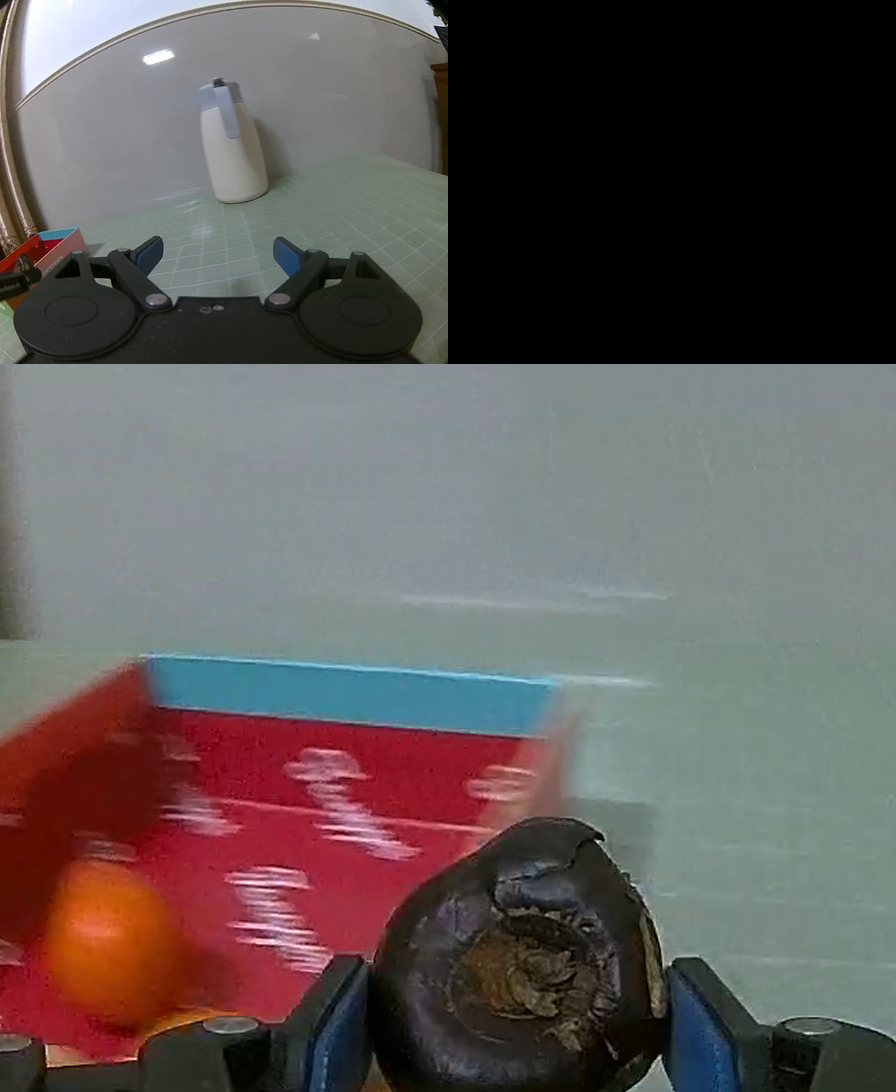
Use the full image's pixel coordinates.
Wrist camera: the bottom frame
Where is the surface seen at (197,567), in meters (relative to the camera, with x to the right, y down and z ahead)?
(-0.159, -0.102, 0.639)

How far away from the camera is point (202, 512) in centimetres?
62.5

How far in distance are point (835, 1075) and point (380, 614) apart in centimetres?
53.7

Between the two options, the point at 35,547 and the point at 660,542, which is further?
the point at 35,547

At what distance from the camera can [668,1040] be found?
0.410 ft

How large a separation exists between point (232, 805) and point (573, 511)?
0.889 feet

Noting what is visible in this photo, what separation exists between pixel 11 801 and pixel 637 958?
24.3 centimetres

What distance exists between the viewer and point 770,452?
0.51 metres

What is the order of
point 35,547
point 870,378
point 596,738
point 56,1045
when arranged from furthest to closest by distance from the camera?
1. point 35,547
2. point 870,378
3. point 596,738
4. point 56,1045

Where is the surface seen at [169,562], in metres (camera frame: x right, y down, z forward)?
(-0.180, -0.106, 0.644)

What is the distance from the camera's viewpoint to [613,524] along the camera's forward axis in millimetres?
550

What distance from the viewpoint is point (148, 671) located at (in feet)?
1.24

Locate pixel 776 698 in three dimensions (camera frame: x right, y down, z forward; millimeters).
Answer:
(154, -14, 469)

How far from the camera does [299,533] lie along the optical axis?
61.0cm

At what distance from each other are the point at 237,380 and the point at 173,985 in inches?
17.11

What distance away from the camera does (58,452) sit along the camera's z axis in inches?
25.35

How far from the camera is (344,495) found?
0.59m

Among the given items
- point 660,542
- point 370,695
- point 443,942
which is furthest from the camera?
point 660,542

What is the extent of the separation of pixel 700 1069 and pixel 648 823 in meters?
0.26

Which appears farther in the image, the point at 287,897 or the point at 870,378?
the point at 870,378

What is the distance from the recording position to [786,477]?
0.51m

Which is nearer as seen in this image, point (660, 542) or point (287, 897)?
point (287, 897)

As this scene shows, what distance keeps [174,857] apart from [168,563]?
34.1 centimetres
